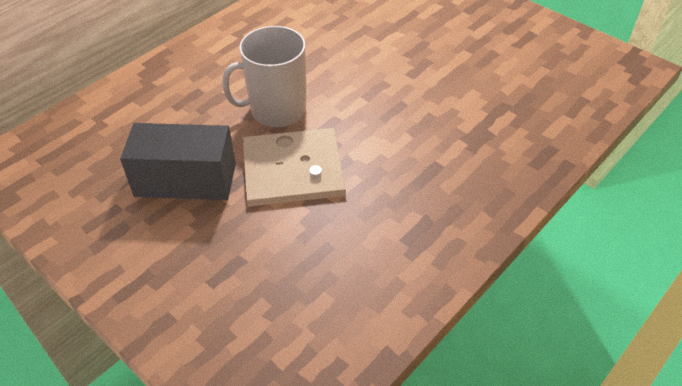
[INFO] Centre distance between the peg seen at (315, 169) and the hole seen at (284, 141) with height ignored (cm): 8
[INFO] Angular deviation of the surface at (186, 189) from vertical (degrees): 0
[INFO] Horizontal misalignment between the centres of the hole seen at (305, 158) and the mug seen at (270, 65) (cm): 13
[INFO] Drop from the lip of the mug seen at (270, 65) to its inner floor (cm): 12
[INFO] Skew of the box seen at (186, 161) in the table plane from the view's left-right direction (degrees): 3
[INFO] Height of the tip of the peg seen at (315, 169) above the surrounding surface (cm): 1
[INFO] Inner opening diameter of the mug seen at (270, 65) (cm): 9
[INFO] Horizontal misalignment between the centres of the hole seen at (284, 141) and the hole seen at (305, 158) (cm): 5
